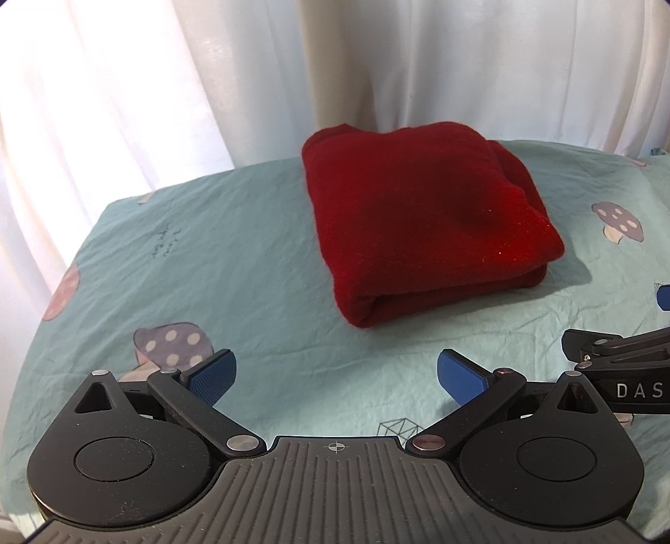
Find out if pixel (391,273) is farther than 16 cm from the camera
A. Yes B. No
A.
How far away from the viewer does pixel (571,143) sit?
A. 21.8 cm B. 14.9 cm C. 31.8 cm D. 46.3 cm
D.
How far is pixel (412,152) from where the picture was taken?
A. 28.9 cm B. 51.1 cm
A.
If you measured straight from pixel (412,152) to pixel (280,301) with a ruler, what would you get?
A. 19.5 cm B. 9.9 cm
A.
Not the pixel distance, the real one: how far is pixel (571,143) from pixel (391,273)?
A. 55.9 cm B. 579.6 cm C. 265.8 cm D. 121.9 cm
A.
